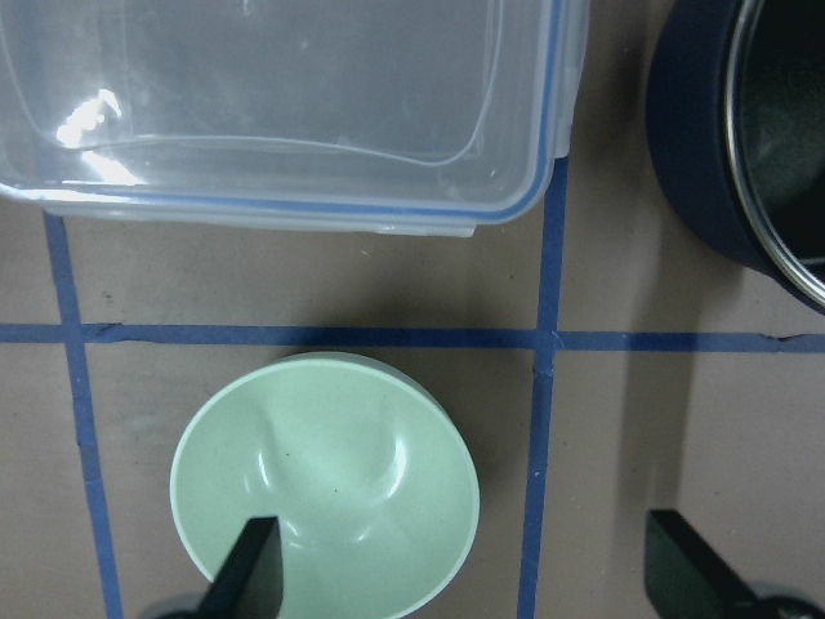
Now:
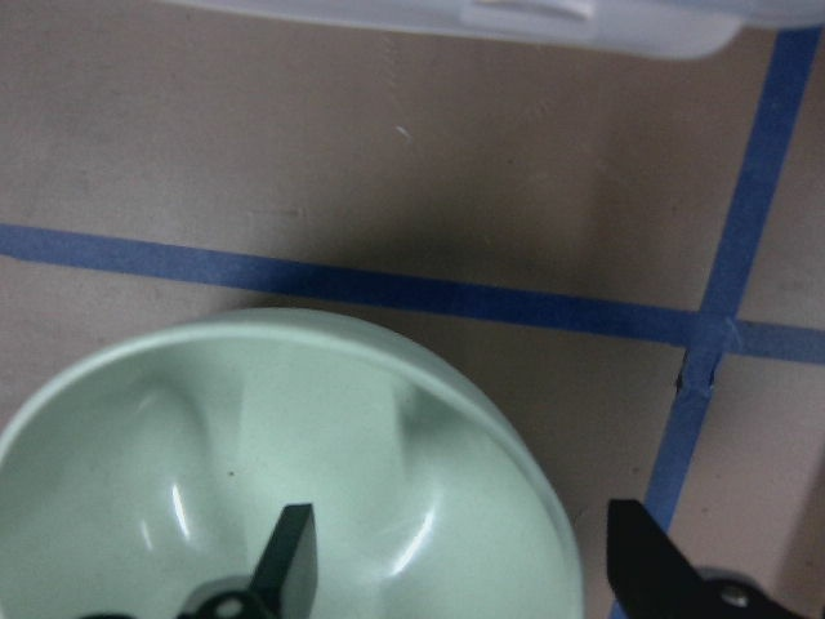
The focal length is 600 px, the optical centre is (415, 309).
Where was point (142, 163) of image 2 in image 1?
[227, 284]
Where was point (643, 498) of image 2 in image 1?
[529, 439]
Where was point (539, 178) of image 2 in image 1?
[439, 269]
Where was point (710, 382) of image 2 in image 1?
[551, 367]
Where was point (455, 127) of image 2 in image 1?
[391, 248]
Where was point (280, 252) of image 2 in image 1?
[305, 323]
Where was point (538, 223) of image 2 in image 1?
[442, 292]
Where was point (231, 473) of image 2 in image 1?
[287, 454]
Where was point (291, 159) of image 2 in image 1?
[307, 273]
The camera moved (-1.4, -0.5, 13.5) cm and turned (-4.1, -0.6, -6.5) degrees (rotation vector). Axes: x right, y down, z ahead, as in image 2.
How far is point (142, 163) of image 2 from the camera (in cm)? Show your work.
Same point in image 1: (227, 284)
Lens distortion: small
Corrected for the turn = (227, 284) rotated by (4.1, 0.6, 6.5) degrees = (239, 220)
Parallax in x = 239 - 142 = 97 px
Pixels from centre = 239 - 415 = -176 px
Depth = (focal length * move right - pixels from centre * move ahead) / parallax = (600 * (-1.4) - (-176) * 13.5) / 97 = (-840 - (-2376)) / 97 = 1536 / 97 = 15.8 cm
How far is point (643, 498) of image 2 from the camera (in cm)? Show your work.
Same point in image 1: (529, 439)
Lens distortion: small
Corrected for the turn = (529, 439) rotated by (4.1, 0.6, 6.5) degrees = (521, 407)
Parallax in x = 521 - 643 = -122 px
Pixels from centre = 521 - 415 = 106 px
Depth = (focal length * move right - pixels from centre * move ahead) / parallax = (600 * (-1.4) - 106 * 13.5) / (-122) = (-840 - 1431) / (-122) = -2271 / (-122) = 18.6 cm
